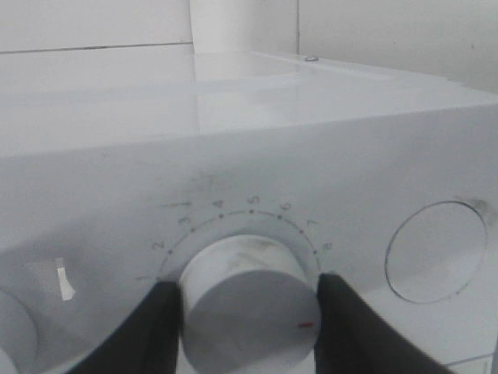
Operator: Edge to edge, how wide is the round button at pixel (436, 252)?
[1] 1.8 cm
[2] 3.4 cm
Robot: 2
